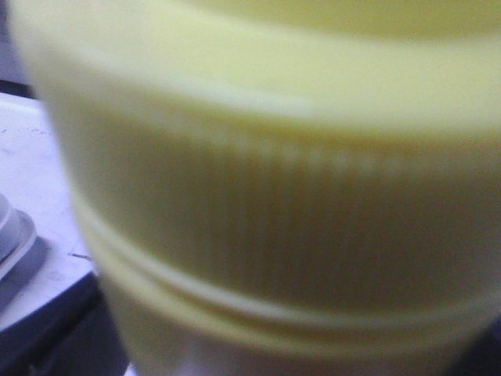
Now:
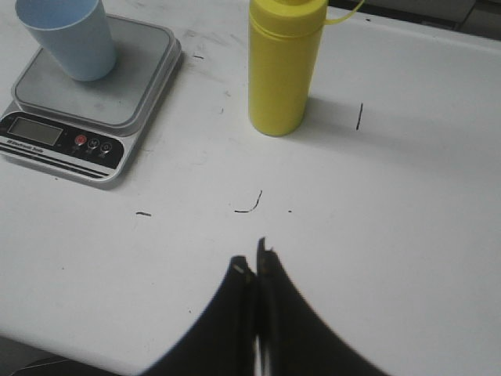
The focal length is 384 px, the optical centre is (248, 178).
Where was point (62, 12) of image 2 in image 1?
out of view
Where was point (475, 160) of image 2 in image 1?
out of view
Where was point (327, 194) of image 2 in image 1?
out of view
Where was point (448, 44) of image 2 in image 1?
out of view
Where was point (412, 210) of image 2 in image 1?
out of view
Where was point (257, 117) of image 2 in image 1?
out of view
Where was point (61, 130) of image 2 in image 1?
out of view
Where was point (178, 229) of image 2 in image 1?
out of view
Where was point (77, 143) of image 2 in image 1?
out of view
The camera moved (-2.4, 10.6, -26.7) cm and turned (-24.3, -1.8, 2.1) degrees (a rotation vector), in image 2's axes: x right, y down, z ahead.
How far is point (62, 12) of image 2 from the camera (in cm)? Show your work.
Match in image 1: out of view, so can't triangulate
Depth by eye ≈ 38.1 cm
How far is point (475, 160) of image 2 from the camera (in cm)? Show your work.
Match in image 1: out of view, so can't triangulate
Depth by eye ≈ 41.9 cm
